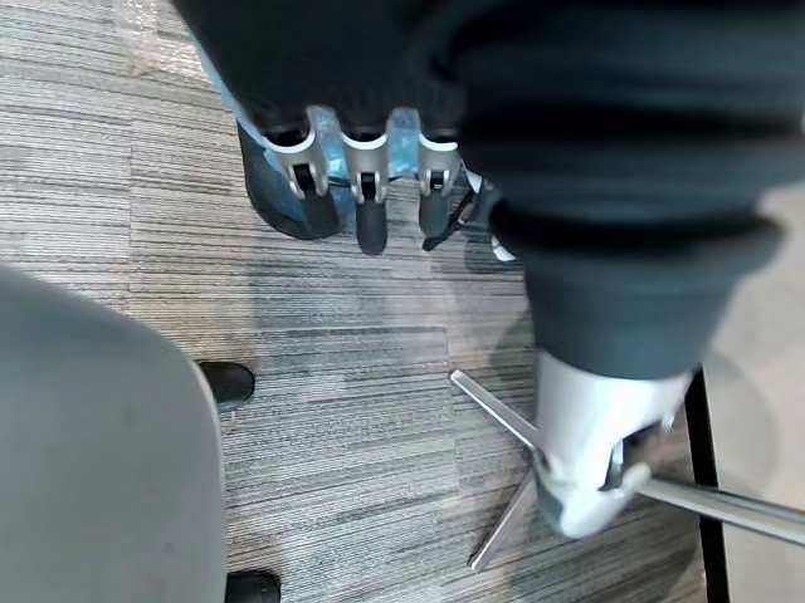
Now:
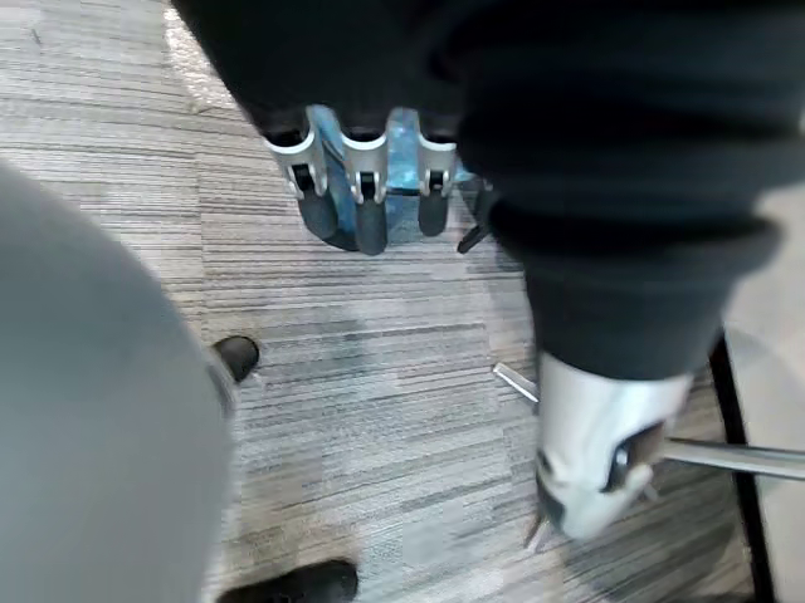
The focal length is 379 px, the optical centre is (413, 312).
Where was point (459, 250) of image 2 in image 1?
[424, 247]
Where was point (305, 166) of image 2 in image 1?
on the gripper
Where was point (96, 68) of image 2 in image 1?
[29, 22]
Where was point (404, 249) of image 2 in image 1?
hidden
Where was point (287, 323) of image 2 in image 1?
[222, 314]
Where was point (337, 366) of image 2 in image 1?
[276, 364]
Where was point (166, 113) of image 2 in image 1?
[102, 74]
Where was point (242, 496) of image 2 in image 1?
hidden
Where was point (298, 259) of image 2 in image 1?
[240, 245]
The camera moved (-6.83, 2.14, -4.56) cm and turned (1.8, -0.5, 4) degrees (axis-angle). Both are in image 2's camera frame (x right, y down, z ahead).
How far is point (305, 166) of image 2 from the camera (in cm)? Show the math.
Match in image 1: it moves with the camera, so can't triangulate
Estimated depth ≈ 12.3 cm
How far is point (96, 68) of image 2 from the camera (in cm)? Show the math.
Match in image 1: (29, 22)
Lens distortion: too large to triangulate
Estimated depth ≈ 54.4 cm
